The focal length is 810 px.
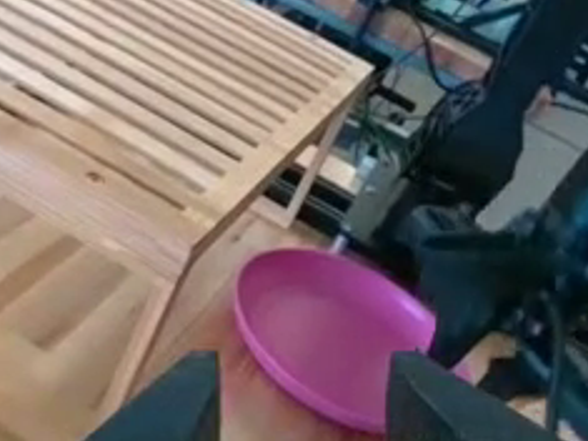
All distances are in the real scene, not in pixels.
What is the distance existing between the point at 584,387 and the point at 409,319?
0.26 m

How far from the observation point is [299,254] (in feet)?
2.25

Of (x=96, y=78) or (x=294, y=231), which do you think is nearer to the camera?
(x=96, y=78)

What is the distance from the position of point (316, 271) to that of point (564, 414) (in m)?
0.29

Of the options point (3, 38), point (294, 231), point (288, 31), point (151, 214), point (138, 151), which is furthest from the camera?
point (294, 231)

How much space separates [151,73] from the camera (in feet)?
1.60

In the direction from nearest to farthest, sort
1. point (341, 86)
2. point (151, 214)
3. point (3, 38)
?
point (151, 214) < point (3, 38) < point (341, 86)

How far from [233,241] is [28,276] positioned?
207 millimetres

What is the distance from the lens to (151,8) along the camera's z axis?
590 mm

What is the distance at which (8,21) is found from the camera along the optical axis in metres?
0.46

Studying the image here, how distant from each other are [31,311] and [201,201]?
0.653ft

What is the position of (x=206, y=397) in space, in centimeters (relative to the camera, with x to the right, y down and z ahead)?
(-1.0, 1.9, 8.7)

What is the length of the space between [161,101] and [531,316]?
238 millimetres

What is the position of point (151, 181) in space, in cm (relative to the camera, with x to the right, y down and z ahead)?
(-6.8, -1.8, 38.3)

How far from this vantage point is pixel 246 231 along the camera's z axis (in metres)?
0.73

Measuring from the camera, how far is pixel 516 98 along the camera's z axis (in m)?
0.69

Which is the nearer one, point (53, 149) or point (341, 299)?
point (53, 149)

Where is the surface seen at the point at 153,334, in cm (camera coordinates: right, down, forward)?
(-6.8, 5.5, 38.4)

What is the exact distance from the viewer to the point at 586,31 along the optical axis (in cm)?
65.2

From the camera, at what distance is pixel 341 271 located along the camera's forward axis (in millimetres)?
700

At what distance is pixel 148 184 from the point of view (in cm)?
38.0

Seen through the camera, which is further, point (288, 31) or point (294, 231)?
point (294, 231)

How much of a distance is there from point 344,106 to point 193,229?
286mm
